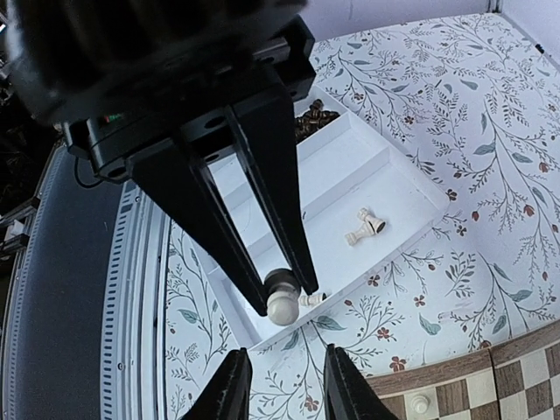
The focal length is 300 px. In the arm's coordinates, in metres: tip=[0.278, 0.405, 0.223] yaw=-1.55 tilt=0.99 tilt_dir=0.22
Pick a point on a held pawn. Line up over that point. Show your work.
Held pawn: at (282, 305)
Spot straight below the gripper: (347, 358)
Offset right in the picture ≈ -0.002 m
Offset up in the picture ≈ 0.020 m
Picture right, in the arm's axes = (cos(yaw), sin(yaw)) = (cos(-1.55), sin(-1.55)) = (0.021, -1.000)
Picture up, in the arm's axes = (-sin(yaw), cos(yaw)) = (1.000, 0.021)
Move = offset right × picture right + offset up × picture up = -0.002 × (0.021, -1.000) + 0.020 × (1.000, 0.021) = (0.020, 0.002) m
New position = tip + move = (0.278, 0.405) + (0.020, 0.002) = (0.298, 0.407) m
Length of the move = √(0.020² + 0.002²) = 0.02010 m
Lined up already (within 0.02 m)? 0.02010 ≥ 0.02, so no
